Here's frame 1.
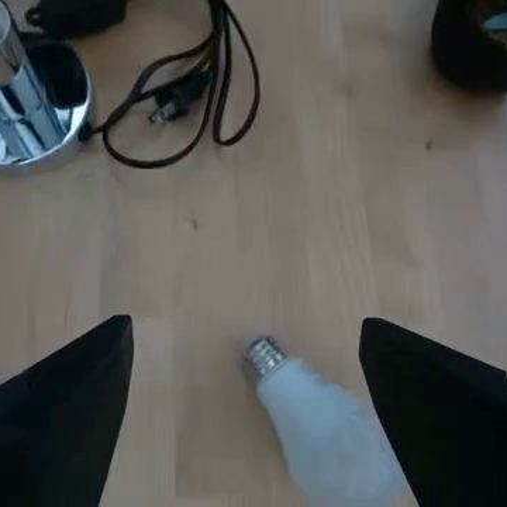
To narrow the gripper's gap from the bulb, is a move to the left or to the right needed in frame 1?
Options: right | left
right
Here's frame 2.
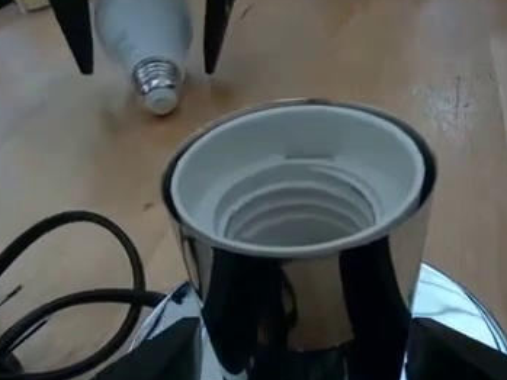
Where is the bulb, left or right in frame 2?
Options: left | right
left
